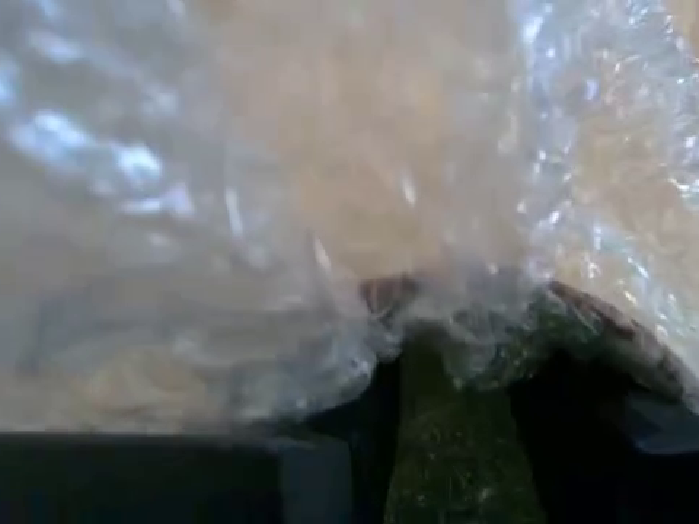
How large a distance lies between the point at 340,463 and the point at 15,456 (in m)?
0.03

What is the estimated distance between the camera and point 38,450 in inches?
1.58

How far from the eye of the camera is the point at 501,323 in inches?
3.39

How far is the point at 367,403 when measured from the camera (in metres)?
0.07

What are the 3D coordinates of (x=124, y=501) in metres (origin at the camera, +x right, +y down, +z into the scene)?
(-0.018, 0.020, 0.041)

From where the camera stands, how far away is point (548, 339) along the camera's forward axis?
85mm

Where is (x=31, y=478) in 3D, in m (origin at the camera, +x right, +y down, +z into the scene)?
(-0.026, 0.018, 0.041)

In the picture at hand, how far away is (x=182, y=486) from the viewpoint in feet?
0.13

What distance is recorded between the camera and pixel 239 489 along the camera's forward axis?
0.04 meters

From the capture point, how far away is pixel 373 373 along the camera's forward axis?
0.08 metres

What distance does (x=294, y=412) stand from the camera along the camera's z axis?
0.07m
